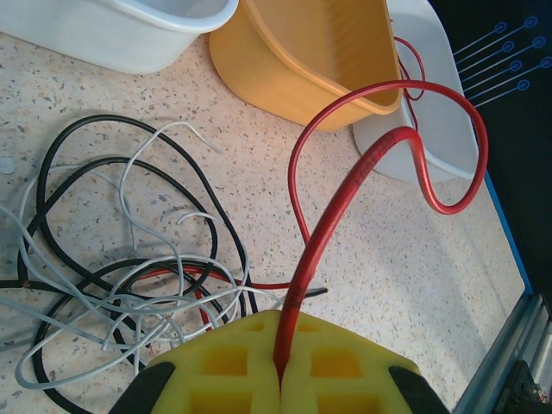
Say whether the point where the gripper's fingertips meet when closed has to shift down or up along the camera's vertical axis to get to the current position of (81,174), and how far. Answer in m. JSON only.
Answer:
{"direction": "up", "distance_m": 0.050}

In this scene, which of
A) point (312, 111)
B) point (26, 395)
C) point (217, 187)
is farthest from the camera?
point (312, 111)

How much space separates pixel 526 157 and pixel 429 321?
0.431 m

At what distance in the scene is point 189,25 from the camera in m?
0.154

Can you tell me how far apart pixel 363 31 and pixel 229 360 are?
1.097ft

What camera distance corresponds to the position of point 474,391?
1.183ft

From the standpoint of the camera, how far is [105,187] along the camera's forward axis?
17.5cm

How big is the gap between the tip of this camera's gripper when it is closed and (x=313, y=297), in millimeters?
160

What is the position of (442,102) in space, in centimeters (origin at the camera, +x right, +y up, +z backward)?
(20.8, 13.0, -41.6)

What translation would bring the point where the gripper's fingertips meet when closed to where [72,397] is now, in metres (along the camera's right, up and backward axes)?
(-0.088, -0.047, -0.049)

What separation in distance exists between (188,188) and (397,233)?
0.230 meters

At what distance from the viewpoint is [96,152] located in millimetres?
176

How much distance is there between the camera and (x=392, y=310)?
0.999ft

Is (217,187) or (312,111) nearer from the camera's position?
(217,187)

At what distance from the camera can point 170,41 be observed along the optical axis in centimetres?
16.7

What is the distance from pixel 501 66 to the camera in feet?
1.939

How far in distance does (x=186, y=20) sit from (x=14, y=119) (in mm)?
94

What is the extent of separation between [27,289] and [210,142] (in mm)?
131

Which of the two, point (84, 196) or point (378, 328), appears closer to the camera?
point (84, 196)

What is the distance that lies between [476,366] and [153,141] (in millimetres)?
412

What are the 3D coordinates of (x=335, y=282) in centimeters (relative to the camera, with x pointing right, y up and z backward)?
(4.7, -6.0, -26.6)

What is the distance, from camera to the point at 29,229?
5.75 inches

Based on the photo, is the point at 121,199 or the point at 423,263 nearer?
the point at 121,199

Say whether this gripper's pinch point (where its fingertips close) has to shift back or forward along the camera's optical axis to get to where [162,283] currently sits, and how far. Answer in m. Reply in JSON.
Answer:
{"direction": "forward", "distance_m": 0.086}

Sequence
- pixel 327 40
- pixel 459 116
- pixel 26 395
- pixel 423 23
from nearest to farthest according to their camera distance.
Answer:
pixel 26 395 < pixel 327 40 < pixel 459 116 < pixel 423 23

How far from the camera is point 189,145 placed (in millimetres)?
214

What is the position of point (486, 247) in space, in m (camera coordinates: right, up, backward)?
(0.316, -0.061, -0.498)
